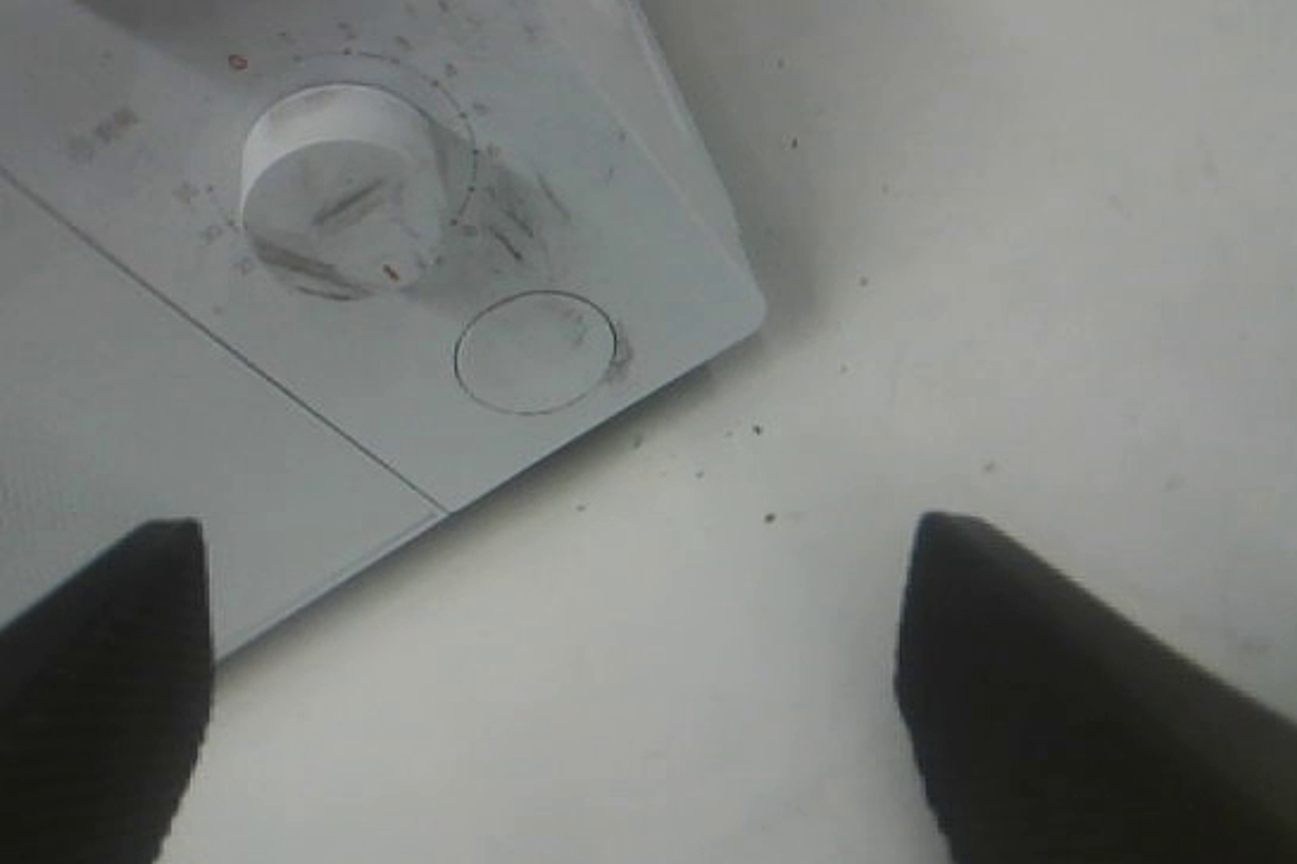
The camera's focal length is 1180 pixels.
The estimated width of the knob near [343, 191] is 0.035m.
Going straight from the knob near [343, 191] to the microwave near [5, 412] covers 0.097m.
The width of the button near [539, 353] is 0.035m.
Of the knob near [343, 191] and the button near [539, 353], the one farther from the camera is the button.
